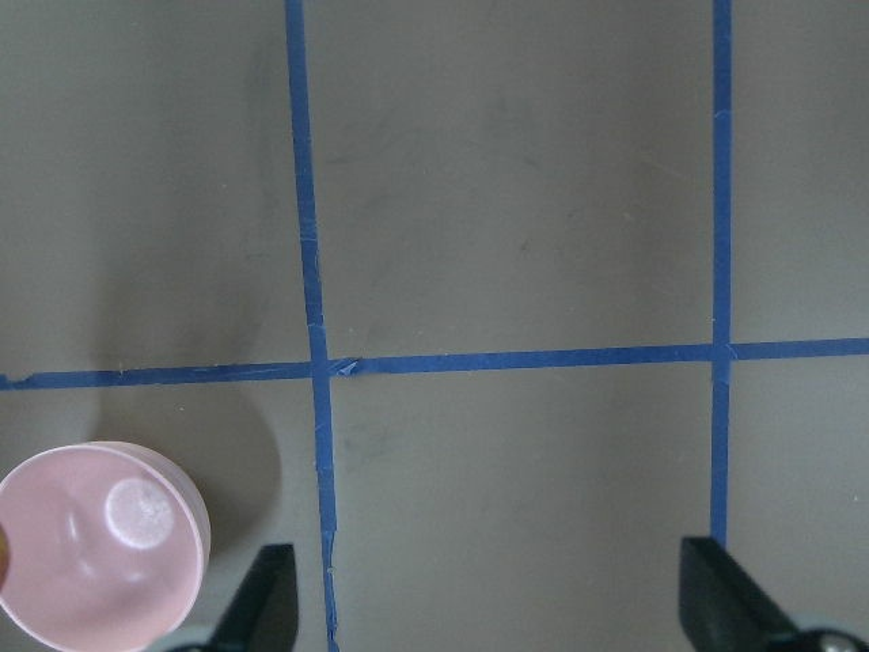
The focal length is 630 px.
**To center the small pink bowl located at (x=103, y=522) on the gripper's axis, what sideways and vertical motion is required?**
Left: 22.0 cm, down: 8.6 cm.

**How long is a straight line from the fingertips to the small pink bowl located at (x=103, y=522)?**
~32.2 cm.

